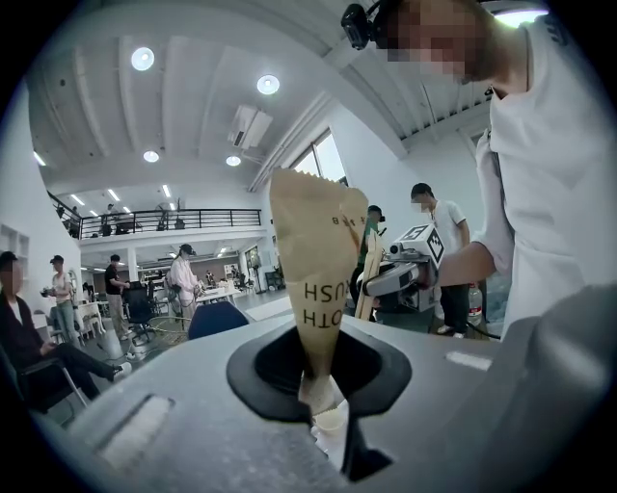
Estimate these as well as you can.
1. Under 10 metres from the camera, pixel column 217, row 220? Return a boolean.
True
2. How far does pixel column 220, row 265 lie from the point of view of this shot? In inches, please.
Approx. 273 inches
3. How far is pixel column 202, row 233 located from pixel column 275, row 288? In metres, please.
Approx. 3.54 metres
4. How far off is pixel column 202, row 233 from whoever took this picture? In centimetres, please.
Approx. 467 centimetres
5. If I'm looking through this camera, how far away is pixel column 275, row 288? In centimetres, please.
Approx. 572 centimetres
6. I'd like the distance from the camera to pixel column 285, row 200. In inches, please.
Approx. 2 inches
